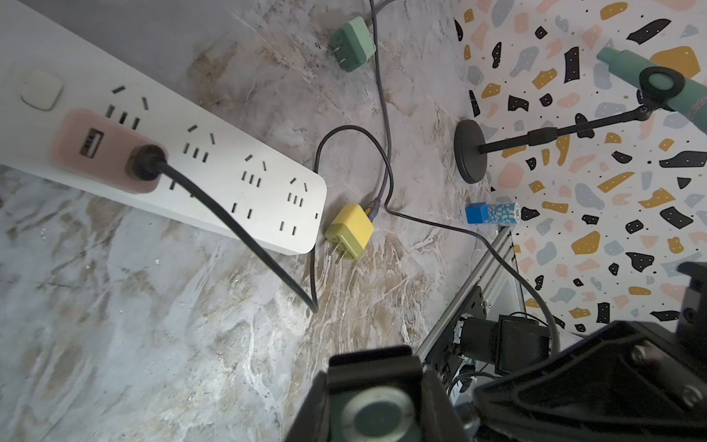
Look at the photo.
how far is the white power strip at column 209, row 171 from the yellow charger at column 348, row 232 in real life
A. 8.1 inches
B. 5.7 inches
B. 5.7 inches

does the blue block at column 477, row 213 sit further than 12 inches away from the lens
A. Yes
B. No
A. Yes

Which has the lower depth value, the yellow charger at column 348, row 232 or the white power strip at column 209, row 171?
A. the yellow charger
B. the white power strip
B. the white power strip

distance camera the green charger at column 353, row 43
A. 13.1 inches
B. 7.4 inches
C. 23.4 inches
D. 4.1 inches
A. 13.1 inches

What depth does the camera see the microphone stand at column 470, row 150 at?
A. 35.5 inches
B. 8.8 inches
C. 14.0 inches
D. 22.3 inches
D. 22.3 inches

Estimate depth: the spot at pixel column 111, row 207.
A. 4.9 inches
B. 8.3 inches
B. 8.3 inches

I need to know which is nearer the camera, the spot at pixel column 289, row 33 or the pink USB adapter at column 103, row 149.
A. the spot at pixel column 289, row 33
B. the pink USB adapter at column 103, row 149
B. the pink USB adapter at column 103, row 149

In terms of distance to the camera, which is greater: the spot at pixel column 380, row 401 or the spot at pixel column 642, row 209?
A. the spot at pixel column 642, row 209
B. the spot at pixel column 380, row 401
A. the spot at pixel column 642, row 209

